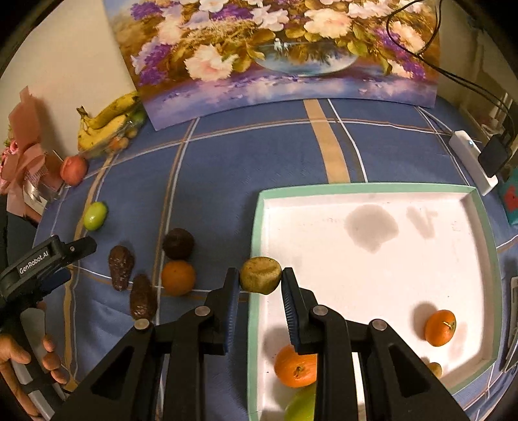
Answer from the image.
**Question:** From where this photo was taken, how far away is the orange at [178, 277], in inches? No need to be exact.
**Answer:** 7

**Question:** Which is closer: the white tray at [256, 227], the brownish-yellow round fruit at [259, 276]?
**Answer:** brownish-yellow round fruit

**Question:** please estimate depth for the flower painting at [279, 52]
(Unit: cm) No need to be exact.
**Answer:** 22

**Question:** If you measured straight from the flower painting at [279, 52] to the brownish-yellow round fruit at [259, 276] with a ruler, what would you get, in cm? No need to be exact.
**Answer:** 32

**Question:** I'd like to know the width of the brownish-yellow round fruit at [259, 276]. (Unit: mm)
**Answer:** 24

